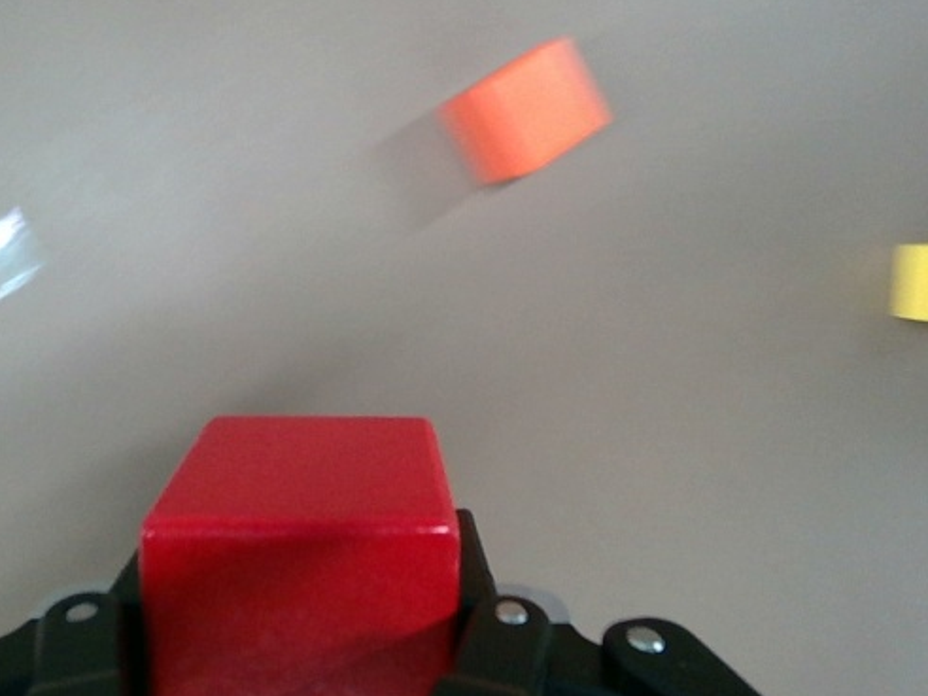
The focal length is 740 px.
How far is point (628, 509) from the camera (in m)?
0.426
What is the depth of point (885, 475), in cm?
48.0
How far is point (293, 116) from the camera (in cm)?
36.8
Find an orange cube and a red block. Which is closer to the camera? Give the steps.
Orange cube: pixel (533, 108), depth ≈ 35.8 cm
Red block: pixel (303, 536), depth ≈ 11.0 cm
Comparison: 11.0 < 35.8
Closer: red block
